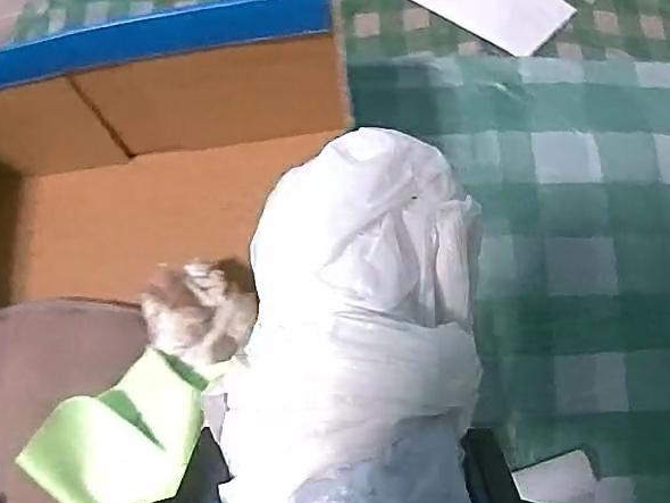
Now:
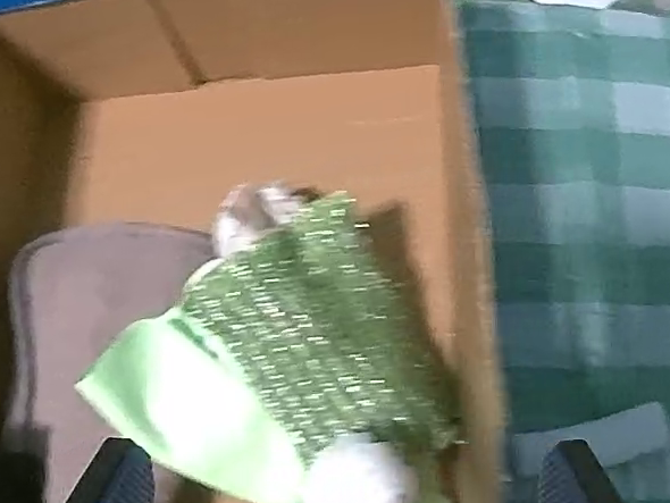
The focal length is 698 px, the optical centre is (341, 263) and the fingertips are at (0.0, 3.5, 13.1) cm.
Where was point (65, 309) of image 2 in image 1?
[12, 383]
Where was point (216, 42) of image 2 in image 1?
[141, 119]
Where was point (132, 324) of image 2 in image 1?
[64, 401]
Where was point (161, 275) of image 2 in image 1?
[96, 349]
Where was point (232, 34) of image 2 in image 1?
[155, 112]
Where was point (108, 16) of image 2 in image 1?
[35, 102]
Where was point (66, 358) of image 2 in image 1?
[13, 431]
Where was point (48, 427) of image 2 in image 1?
[3, 496]
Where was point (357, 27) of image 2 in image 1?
[272, 99]
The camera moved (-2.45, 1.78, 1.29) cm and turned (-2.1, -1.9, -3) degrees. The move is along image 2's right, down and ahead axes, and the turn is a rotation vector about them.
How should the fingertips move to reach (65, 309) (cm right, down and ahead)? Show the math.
In image 1: (12, 383)
Lens distortion: too large to triangulate
Depth by eye: about 29.5 cm
Right of the camera: about -12.4 cm
Down from the camera: about 2.0 cm
Offset = (right, down, depth) - fingertips = (-12.4, 2.0, 29.5) - (0.0, 3.5, 13.1) = (-12.4, -1.5, 16.4) cm
Between the fingers? no
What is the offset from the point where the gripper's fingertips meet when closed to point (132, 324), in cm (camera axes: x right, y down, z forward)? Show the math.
In image 1: (64, 401)
Lens distortion: too large to triangulate
Depth by eye: about 25.8 cm
Right of the camera: about -8.0 cm
Down from the camera: about 2.3 cm
Offset = (right, down, depth) - fingertips = (-8.0, 2.3, 25.8) - (0.0, 3.5, 13.1) = (-8.0, -1.2, 12.7) cm
Between the fingers? no
